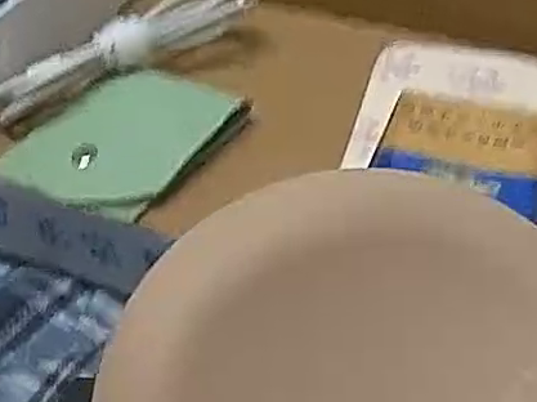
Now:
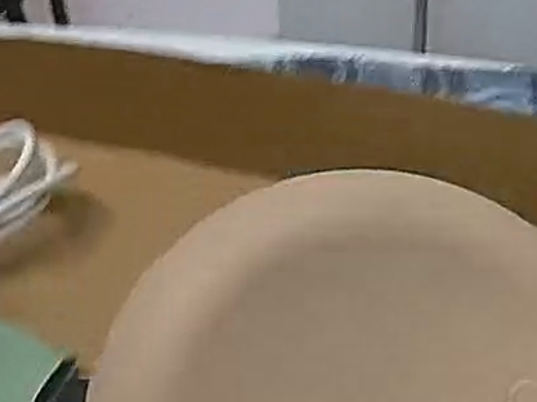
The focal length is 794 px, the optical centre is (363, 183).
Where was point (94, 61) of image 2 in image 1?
out of view
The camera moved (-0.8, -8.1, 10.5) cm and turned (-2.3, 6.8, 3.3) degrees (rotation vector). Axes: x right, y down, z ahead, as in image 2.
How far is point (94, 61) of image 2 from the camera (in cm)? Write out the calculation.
In image 1: out of view, so can't triangulate
Depth: about 23.0 cm
